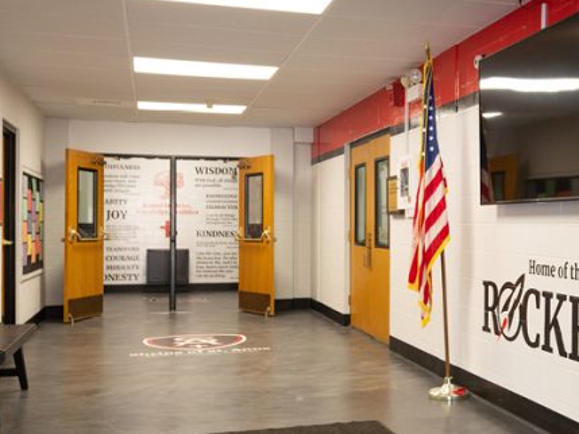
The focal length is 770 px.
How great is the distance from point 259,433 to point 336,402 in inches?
33.6

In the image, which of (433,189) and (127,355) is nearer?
(433,189)

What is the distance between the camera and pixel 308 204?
11.0 meters

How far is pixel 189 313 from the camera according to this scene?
10.5m

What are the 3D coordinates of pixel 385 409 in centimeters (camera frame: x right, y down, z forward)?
(63, 126, 500)

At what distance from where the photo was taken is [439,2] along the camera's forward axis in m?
4.66

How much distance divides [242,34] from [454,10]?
1.62 m

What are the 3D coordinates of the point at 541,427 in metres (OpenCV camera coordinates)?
(1.48, 1.25, 4.34)

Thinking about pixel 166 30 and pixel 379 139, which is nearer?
pixel 166 30

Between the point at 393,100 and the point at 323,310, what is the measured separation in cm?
391

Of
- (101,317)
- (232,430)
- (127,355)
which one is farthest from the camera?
(101,317)

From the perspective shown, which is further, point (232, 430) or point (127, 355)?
point (127, 355)

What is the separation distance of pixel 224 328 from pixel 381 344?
216cm

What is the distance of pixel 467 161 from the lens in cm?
545

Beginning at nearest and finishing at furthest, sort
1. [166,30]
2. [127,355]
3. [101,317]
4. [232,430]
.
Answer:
[232,430]
[166,30]
[127,355]
[101,317]

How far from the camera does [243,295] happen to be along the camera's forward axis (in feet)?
34.9

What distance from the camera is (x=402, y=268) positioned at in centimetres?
707

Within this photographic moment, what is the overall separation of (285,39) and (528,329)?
2.79 meters

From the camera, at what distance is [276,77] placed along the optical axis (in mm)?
7332

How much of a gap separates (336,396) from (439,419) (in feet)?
3.02

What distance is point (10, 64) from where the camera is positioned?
716 centimetres

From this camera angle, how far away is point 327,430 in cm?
451

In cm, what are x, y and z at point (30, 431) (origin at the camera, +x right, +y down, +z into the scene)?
(-144, 124, 479)
